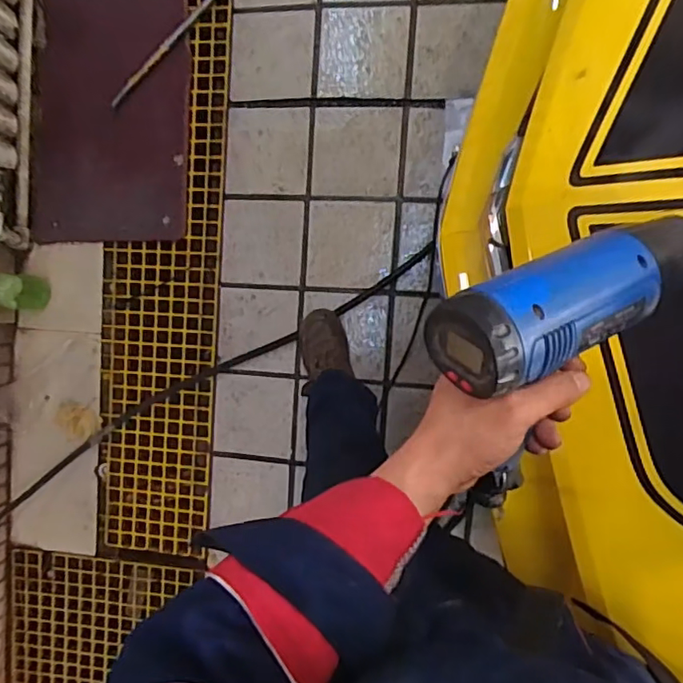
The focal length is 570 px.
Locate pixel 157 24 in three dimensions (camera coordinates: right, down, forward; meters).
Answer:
(-0.449, -0.769, 1.382)

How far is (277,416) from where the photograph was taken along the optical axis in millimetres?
1428

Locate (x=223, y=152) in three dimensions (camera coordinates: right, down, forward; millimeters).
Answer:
(-291, -461, 1389)

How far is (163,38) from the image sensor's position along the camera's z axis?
138.3 cm

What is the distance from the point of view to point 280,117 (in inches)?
53.83

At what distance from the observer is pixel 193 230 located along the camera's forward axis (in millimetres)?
1413

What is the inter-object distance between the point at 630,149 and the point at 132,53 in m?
1.198

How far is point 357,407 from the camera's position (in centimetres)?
109.4

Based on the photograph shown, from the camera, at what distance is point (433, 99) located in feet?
4.362

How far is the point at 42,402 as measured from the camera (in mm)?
1464

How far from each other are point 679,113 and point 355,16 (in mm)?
939

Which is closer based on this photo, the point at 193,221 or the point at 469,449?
the point at 469,449

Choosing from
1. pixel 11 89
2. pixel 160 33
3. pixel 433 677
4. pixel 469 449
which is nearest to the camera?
pixel 433 677

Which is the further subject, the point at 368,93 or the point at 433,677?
the point at 368,93

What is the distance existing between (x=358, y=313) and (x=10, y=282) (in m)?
0.825

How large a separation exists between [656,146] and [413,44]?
2.839 feet

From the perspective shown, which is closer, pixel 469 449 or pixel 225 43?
pixel 469 449

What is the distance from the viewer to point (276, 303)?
4.557 ft

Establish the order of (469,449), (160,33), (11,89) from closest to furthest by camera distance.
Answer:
(469,449) < (11,89) < (160,33)

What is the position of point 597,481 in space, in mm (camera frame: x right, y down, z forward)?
(255, 141, 585)

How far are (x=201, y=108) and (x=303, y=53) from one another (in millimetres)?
273

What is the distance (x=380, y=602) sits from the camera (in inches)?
14.10

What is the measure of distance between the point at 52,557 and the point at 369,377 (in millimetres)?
1048
